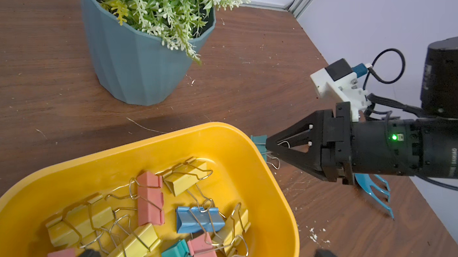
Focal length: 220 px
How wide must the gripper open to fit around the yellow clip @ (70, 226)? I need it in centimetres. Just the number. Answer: 3.0
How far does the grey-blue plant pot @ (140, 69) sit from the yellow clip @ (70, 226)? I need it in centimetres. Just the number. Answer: 15.0
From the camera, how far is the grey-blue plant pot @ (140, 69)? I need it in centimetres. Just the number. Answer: 22.2
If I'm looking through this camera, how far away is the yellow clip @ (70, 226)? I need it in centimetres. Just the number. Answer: 19.4
